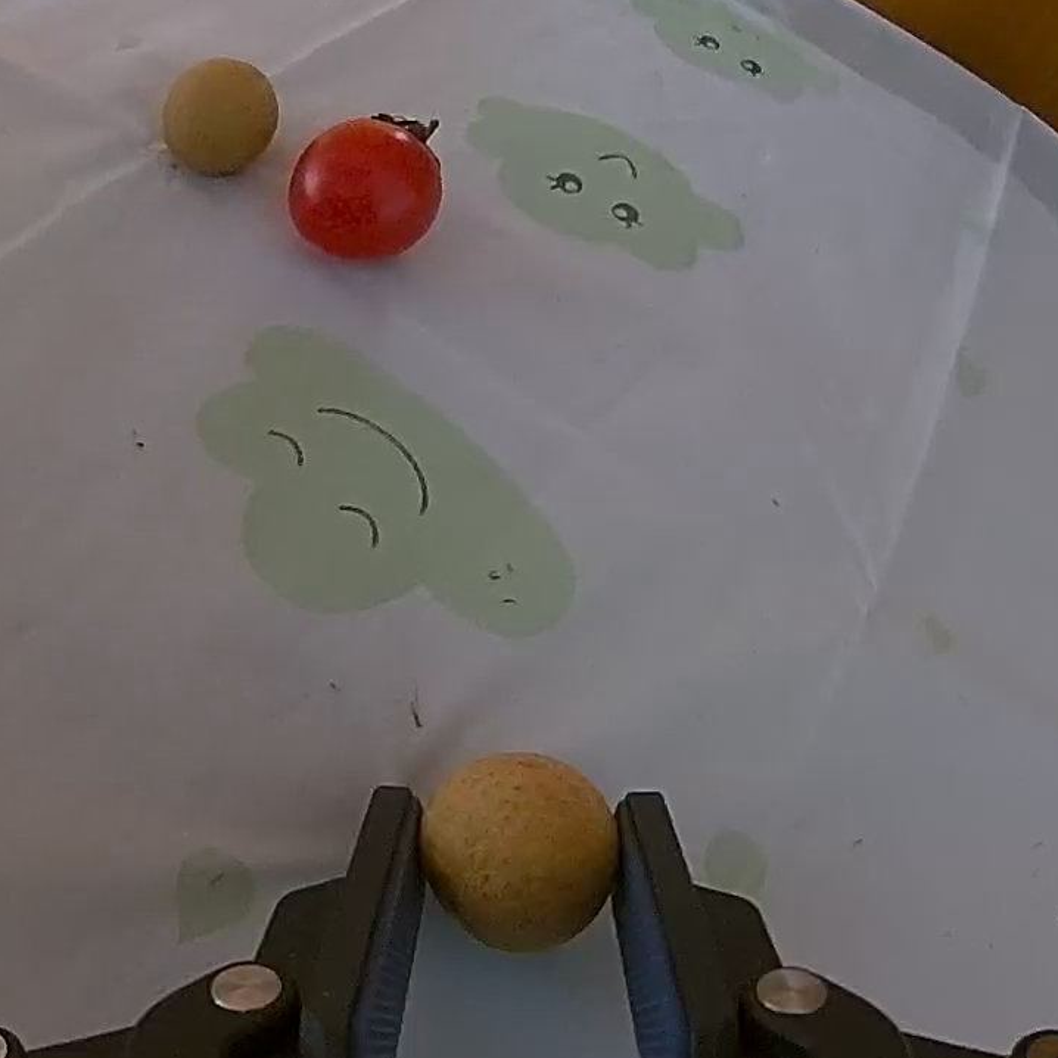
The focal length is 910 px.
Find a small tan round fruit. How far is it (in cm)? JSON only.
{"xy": [515, 834], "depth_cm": 10.3}
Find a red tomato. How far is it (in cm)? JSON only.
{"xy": [367, 183], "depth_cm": 14.9}
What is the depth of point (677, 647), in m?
0.14
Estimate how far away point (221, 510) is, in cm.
13.5
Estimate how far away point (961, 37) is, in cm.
28.0
